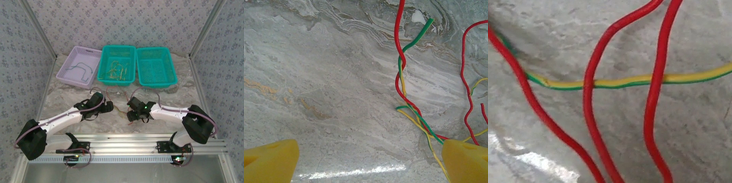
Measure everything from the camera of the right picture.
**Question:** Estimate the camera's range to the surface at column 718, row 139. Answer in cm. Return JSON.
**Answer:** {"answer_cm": 10.4}

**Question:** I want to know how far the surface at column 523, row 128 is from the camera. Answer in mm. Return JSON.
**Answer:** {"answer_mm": 123}

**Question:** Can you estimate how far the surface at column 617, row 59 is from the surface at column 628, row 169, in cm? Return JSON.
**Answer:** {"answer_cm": 4.0}

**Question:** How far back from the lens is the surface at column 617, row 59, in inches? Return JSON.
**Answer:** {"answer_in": 4.4}

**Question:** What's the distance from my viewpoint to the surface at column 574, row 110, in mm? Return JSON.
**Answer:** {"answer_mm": 117}

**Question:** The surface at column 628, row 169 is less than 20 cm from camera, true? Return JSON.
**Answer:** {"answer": true}

